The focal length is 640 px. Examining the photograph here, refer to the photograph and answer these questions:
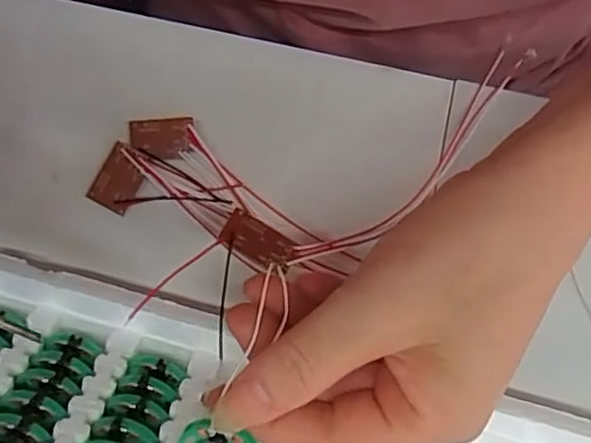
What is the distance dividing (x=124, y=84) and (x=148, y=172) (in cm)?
4.7

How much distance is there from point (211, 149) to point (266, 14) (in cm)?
7.7

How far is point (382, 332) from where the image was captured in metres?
0.186

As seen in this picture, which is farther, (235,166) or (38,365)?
(235,166)

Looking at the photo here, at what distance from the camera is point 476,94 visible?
299mm

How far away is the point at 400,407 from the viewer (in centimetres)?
19.6

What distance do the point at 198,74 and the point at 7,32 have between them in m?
0.095

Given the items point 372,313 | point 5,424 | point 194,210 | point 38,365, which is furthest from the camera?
point 194,210

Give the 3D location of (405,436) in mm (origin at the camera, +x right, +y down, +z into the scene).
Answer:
(33, 65, 192)

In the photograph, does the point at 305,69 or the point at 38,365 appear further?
the point at 305,69

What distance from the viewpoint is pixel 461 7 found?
0.837 feet

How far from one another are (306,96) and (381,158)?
46mm

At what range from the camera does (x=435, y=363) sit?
19.0cm

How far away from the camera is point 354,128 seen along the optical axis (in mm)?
295

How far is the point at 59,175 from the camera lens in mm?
290

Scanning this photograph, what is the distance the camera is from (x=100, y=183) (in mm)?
283

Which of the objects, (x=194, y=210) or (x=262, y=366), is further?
(x=194, y=210)

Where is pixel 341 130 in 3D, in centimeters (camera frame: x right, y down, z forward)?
(2.2, -4.2, 29.6)

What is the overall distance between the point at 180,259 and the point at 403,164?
111 millimetres

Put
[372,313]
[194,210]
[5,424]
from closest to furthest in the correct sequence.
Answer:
[372,313], [5,424], [194,210]

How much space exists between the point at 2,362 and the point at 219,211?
0.343 feet

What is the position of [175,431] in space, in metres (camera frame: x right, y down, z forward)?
(-0.041, 0.072, 0.219)

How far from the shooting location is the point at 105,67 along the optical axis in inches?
11.73
